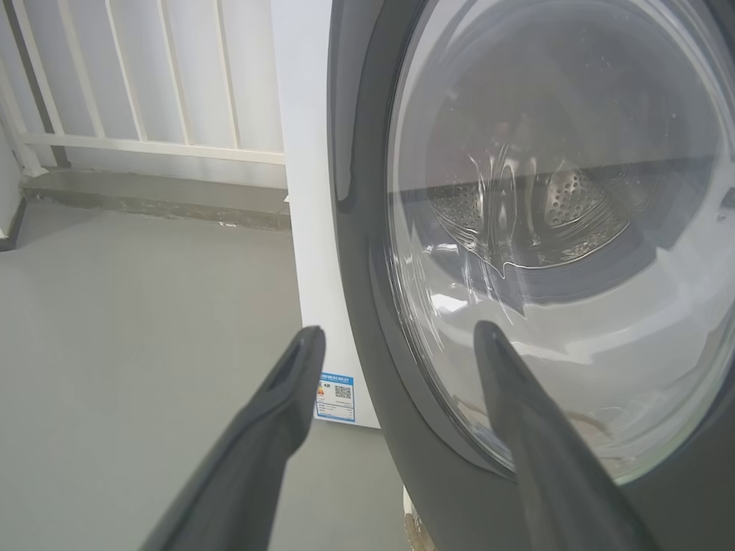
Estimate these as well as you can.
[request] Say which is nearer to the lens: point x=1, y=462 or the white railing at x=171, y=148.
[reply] Point x=1, y=462
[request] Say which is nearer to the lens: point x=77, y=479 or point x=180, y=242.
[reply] Point x=77, y=479
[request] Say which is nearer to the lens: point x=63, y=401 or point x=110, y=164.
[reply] Point x=63, y=401
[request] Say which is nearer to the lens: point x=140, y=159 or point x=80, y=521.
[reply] Point x=80, y=521
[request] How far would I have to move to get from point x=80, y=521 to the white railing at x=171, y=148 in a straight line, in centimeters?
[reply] 102.8 centimeters
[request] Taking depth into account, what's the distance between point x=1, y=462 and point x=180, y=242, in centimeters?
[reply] 65.2 centimeters
